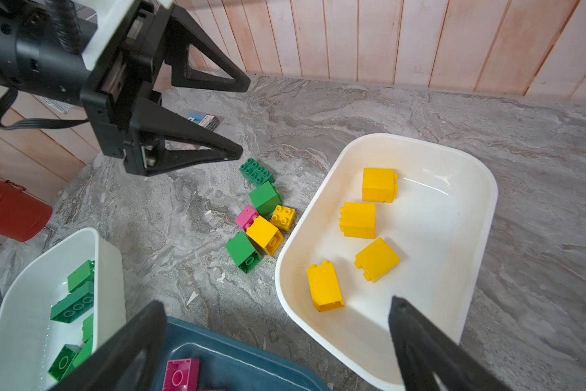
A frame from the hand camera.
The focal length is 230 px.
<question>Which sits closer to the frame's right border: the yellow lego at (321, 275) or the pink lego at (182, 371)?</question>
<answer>The yellow lego</answer>
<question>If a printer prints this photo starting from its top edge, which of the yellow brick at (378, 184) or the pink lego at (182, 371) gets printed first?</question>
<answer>The yellow brick</answer>
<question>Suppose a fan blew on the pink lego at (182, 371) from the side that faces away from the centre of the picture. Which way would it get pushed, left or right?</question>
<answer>Right</answer>
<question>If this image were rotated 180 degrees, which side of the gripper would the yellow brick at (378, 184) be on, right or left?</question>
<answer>Left</answer>
